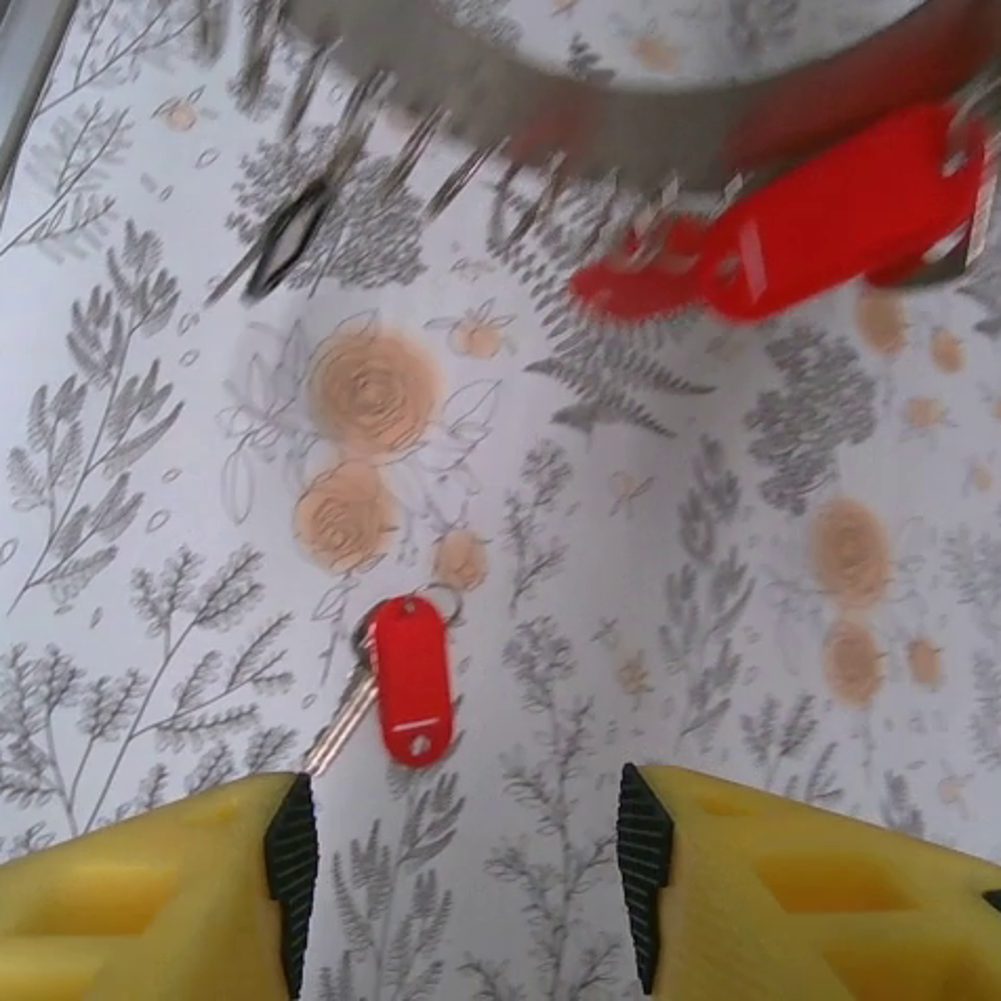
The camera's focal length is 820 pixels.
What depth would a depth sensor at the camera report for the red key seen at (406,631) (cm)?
The range from the camera to the red key seen at (406,631) is 23.8 centimeters.
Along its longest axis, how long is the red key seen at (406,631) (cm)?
Measured end to end, the red key seen at (406,631) is approximately 4.8 centimeters.
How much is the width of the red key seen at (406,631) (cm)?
In reality, the red key seen at (406,631) is 2.2 centimeters wide.
